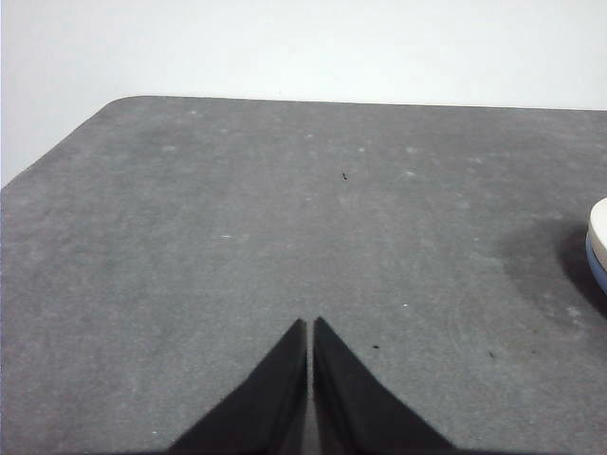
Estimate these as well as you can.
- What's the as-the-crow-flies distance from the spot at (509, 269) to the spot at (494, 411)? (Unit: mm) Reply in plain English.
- The Euclidean distance from the spot at (509, 269) to the spot at (494, 411) measures 140 millimetres.
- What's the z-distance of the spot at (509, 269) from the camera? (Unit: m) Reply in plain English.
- The depth of the spot at (509, 269) is 0.345 metres.
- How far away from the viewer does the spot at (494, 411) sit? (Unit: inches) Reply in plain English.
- The depth of the spot at (494, 411) is 9.4 inches.
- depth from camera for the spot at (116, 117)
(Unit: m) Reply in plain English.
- In camera coordinates, the spot at (116, 117) has a depth of 0.602 metres.
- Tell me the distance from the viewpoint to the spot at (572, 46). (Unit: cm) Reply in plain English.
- From the viewpoint of this photo, the spot at (572, 46) is 65.5 centimetres away.
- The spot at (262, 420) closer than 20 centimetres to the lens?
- yes
